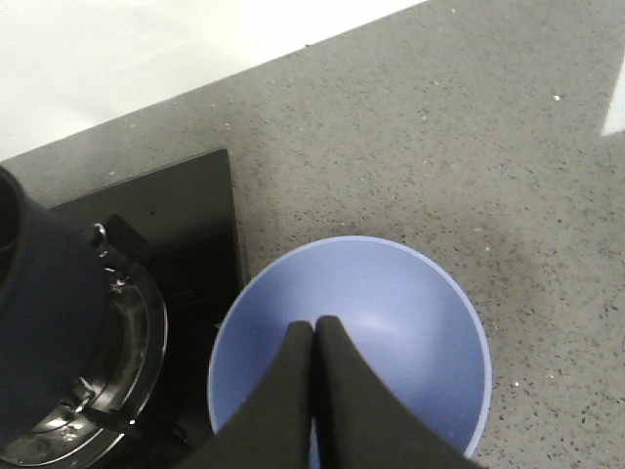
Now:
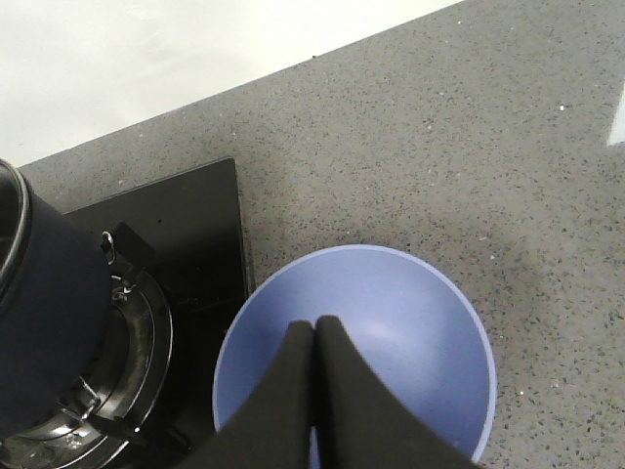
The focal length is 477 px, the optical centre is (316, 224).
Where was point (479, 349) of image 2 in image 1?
[474, 341]
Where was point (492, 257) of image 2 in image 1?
[487, 248]
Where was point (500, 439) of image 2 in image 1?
[495, 430]
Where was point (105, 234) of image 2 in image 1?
[98, 225]
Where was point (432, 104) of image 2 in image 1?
[426, 93]
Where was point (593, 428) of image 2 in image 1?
[587, 419]
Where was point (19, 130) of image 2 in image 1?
[7, 121]
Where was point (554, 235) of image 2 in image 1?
[549, 227]
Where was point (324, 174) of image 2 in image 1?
[319, 165]
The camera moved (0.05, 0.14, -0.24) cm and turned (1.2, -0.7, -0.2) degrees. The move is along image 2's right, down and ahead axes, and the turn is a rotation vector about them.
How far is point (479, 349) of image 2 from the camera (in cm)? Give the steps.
Same point in image 1: (474, 341)
Lens distortion: small
With the camera's turn undone = (474, 341) rotated by (-1.2, 0.7, 0.2) degrees = (481, 353)
Shift in y = 353 − 349 = 4 px, too small to triangulate
Depth by eye ≈ 24.5 cm
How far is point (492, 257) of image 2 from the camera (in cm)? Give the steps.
Same point in image 1: (487, 248)
Lens distortion: small
With the camera's turn undone = (487, 248) rotated by (-1.2, 0.7, 0.2) degrees = (494, 259)
Shift in x = 494 − 492 = 2 px, too small to triangulate
Depth by eye ≈ 33.9 cm
